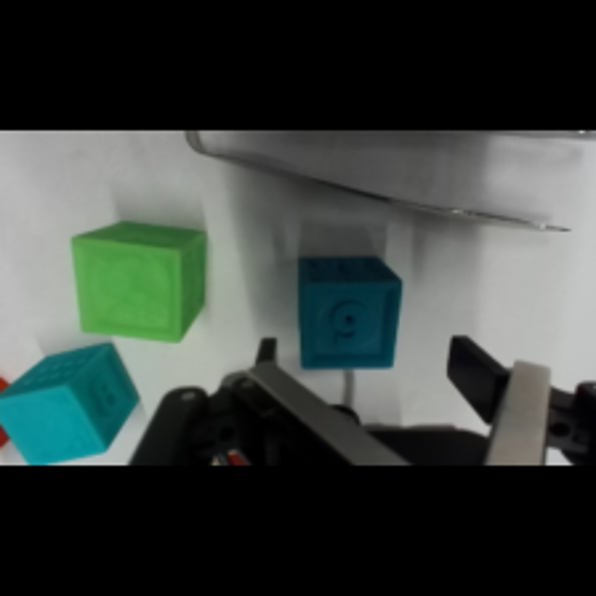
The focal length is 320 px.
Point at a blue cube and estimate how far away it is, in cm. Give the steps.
Pixel: (349, 309)
Edges: (301, 313), (397, 313)
Apparent span = 397 - 301 = 96 px
Real span ≈ 5.3 cm
Distance = focal length * real span / apparent span = 320 * 5.3 / 96 = 17.7 cm
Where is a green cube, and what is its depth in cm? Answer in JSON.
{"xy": [134, 280], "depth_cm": 17.2}
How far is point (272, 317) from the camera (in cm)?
23.2
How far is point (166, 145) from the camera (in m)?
0.192
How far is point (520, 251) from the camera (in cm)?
21.7
